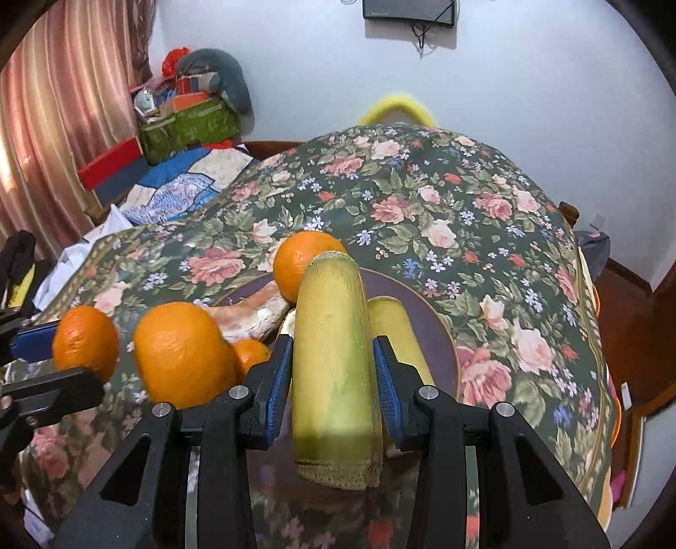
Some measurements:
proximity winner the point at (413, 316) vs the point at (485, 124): The point at (413, 316).
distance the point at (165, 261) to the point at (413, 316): 25.3 cm.
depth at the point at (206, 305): 21.1 cm.
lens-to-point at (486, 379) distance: 16.0 cm.
